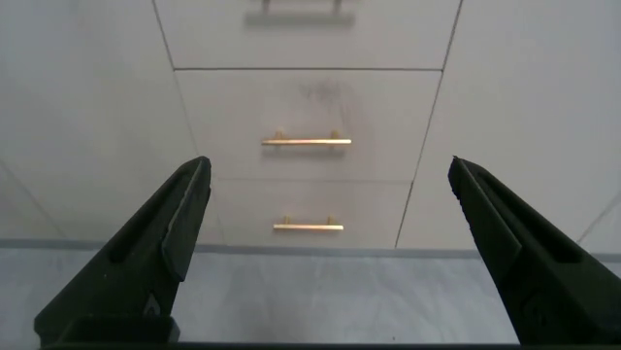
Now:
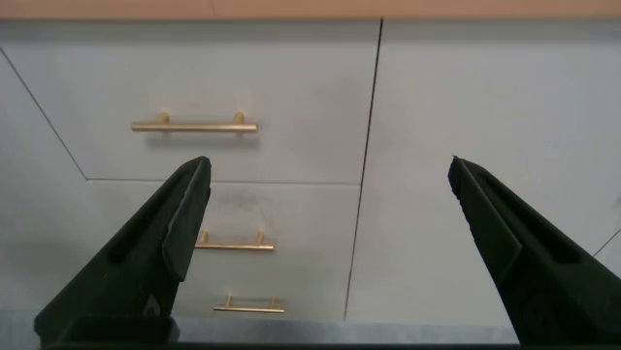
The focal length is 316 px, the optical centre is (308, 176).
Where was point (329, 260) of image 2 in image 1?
[397, 167]
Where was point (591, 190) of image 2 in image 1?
out of view
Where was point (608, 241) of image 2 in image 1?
out of view
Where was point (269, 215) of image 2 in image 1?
[352, 109]
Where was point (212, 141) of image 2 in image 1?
[318, 17]
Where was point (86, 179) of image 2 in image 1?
[185, 65]
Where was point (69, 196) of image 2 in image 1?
[163, 87]
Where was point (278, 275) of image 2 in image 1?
[344, 188]
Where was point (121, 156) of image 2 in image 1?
[227, 35]
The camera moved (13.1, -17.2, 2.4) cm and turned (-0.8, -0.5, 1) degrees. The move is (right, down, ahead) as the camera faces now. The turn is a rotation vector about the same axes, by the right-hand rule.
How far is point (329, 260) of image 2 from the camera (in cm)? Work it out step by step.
In image 1: (397, 167)
Lens distortion: small
With the camera's turn undone = (397, 167) rotated by (0.8, 0.5, -1) degrees = (400, 161)
Shift in y = 161 - 260 = -99 px
Pixels from centre = 161 - 176 = -15 px
Depth = (focal length * move down - pixels from centre * move ahead) / shift = (316 * (-17.2) - (-15) * 2.4) / (-99) = (-5435.2 - (-36)) / (-99) = -5399.2 / (-99) = 54.5 cm
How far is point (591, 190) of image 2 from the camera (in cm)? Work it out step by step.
In image 1: out of view, so can't triangulate
Depth by eye ~ 40.1 cm
